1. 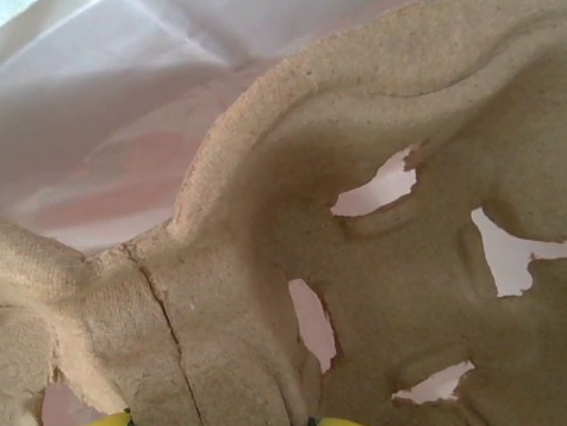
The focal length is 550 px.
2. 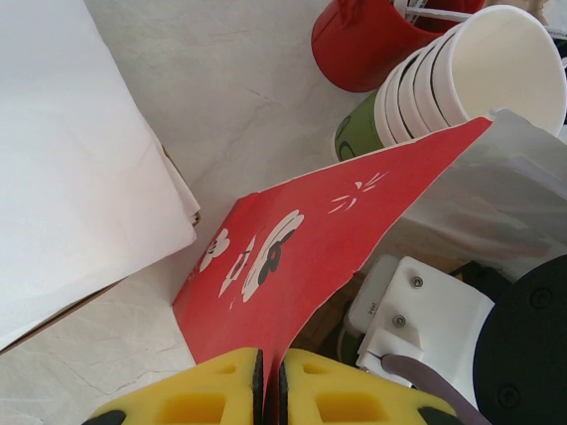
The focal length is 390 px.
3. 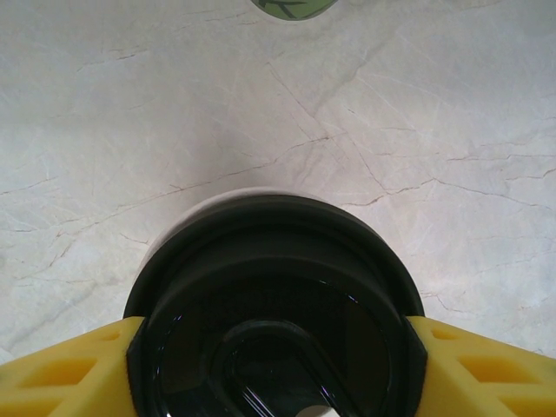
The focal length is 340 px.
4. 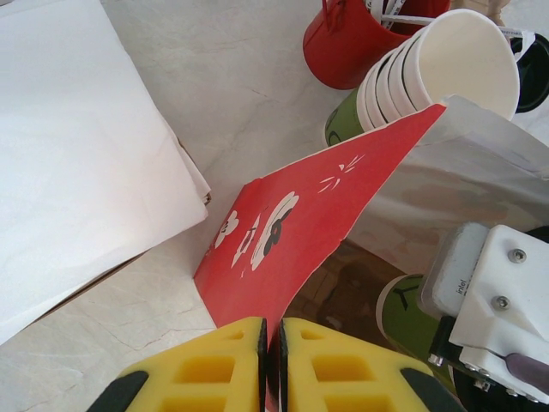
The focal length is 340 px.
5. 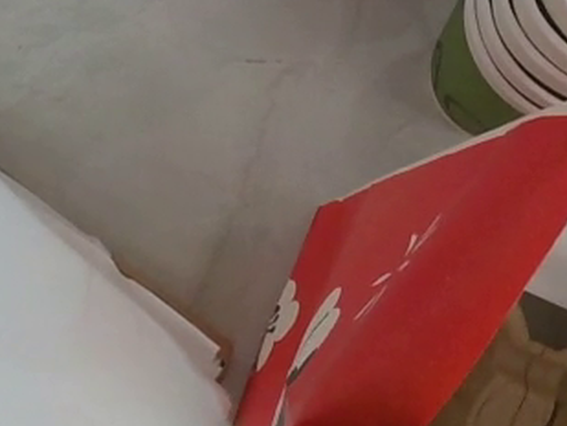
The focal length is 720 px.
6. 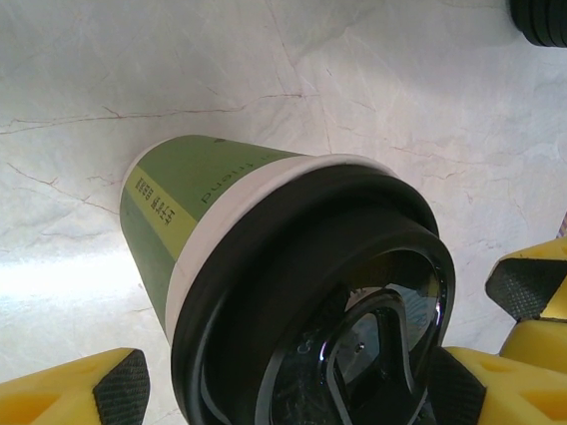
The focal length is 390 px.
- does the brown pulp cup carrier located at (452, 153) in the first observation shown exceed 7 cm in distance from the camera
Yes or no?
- Yes.
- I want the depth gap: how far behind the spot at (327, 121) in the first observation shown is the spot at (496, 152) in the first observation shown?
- About 3.1 cm.
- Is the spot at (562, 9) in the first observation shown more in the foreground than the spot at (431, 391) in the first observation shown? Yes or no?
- Yes.
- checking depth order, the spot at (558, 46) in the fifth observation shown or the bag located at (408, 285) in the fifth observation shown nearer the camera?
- The bag located at (408, 285) in the fifth observation shown.
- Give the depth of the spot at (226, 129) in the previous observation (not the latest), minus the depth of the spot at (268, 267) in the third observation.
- 26.2 cm.
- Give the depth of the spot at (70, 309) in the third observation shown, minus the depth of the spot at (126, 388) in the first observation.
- 12.5 cm.
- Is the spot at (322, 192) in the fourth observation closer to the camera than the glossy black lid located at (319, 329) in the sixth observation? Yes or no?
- No.
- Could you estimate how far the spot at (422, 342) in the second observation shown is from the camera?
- About 16.5 cm.
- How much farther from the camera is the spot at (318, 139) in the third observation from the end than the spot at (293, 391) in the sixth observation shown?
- 29.2 cm.
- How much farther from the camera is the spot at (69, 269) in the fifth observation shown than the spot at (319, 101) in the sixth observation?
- 4.7 cm.
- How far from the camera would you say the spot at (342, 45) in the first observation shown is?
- About 8.6 cm.
